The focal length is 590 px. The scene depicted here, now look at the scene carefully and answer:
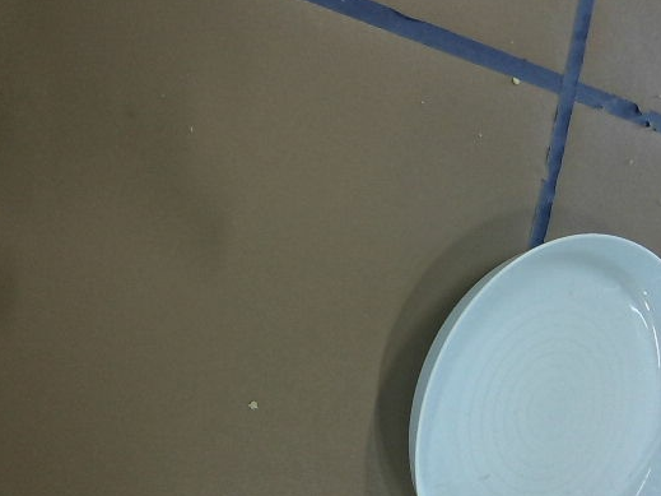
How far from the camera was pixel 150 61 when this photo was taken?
21.5cm

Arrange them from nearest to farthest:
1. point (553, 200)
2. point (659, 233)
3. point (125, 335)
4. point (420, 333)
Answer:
point (125, 335) < point (420, 333) < point (553, 200) < point (659, 233)

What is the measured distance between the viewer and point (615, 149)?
1.022 ft

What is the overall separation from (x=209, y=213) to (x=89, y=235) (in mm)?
44

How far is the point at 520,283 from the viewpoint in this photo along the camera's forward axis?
0.942 ft

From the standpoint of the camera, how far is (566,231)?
0.998 ft

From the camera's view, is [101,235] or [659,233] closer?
[101,235]

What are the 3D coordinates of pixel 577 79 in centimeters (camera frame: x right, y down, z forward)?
(12.4, -8.4, 29.6)

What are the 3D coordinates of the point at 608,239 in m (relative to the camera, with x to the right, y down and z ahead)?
(0.135, -0.004, 0.291)

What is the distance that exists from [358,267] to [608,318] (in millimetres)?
150

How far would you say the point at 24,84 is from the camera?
0.656ft

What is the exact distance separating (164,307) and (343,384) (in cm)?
8.6

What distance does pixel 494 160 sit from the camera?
282 millimetres

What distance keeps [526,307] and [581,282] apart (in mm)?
36

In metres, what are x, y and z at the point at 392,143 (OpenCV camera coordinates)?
(0.027, -0.046, 0.259)

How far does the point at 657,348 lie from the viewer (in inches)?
13.17

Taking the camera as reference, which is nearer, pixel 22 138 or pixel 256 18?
pixel 22 138

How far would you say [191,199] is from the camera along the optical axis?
227mm

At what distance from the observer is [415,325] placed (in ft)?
0.90

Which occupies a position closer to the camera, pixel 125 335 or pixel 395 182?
pixel 125 335

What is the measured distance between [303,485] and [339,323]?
0.236ft

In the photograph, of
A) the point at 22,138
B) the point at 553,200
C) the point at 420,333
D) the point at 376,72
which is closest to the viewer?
the point at 22,138

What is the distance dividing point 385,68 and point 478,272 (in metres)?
0.10
